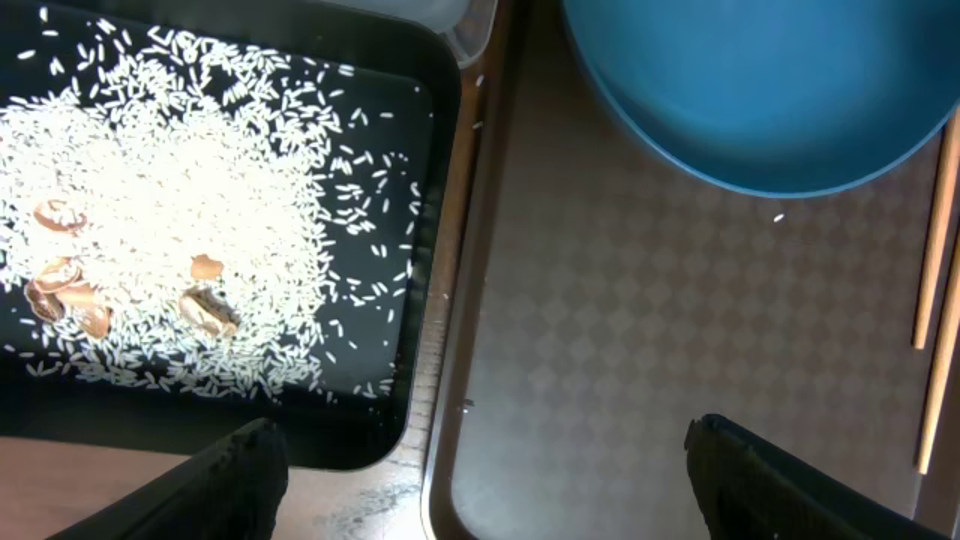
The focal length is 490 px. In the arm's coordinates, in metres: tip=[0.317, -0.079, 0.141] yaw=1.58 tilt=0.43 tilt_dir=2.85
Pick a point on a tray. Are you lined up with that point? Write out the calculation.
Tray: at (668, 299)
Going straight down, the gripper lands at: (441, 325)
Offset right in the image ≈ 0.118 m
Offset up in the image ≈ 0.013 m
Image right, in the arm's axes = (cos(yaw), sin(yaw)) = (cos(1.58), sin(1.58)) = (-0.009, 1.000)
Image up, in the arm's axes = (-sin(yaw), cos(yaw)) = (-1.000, -0.009)
Move = offset right * image right + offset up * image up = 0.118 * (-0.009, 1.000) + 0.013 * (-1.000, -0.009) = (-0.014, 0.118) m
Target = tip + move = (0.317, -0.079) + (-0.014, 0.118) = (0.303, 0.039) m
Distance to move = sqrt((-0.014)^2 + 0.118^2) = 0.119 m
Lined up (within 0.02 m)? 0.119 >= 0.02, so no
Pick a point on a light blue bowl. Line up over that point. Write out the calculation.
Light blue bowl: at (785, 95)
Going straight down, the gripper lands at: (441, 325)
Offset right in the image ≈ 0.177 m
Offset up in the image ≈ 0.120 m
Image right, in the arm's axes = (cos(yaw), sin(yaw)) = (cos(1.58), sin(1.58)) = (-0.009, 1.000)
Image up, in the arm's axes = (-sin(yaw), cos(yaw)) = (-1.000, -0.009)
Move = offset right * image right + offset up * image up = 0.177 * (-0.009, 1.000) + 0.120 * (-1.000, -0.009) = (-0.122, 0.176) m
Target = tip + move = (0.317, -0.079) + (-0.122, 0.176) = (0.195, 0.097) m
Distance to move = sqrt((-0.122)^2 + 0.176^2) = 0.214 m
Lined up before the move (within 0.02 m)? 0.214 >= 0.02, so no
